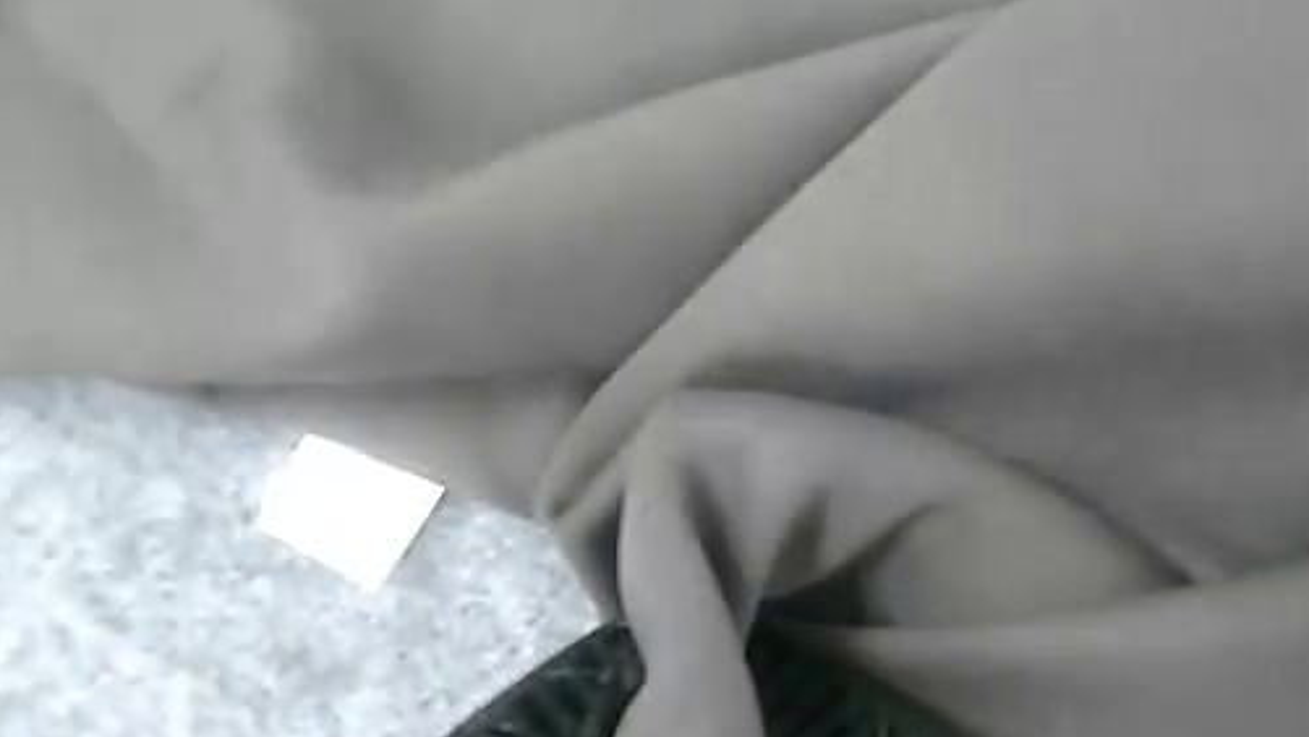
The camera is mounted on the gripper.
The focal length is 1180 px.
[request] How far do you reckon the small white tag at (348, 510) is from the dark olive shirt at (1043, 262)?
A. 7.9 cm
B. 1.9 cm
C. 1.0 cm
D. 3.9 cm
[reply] A
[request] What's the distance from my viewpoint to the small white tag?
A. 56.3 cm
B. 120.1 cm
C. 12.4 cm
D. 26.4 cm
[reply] C
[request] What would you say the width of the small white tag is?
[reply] 1.5 cm
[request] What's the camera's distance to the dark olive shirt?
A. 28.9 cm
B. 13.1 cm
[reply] B
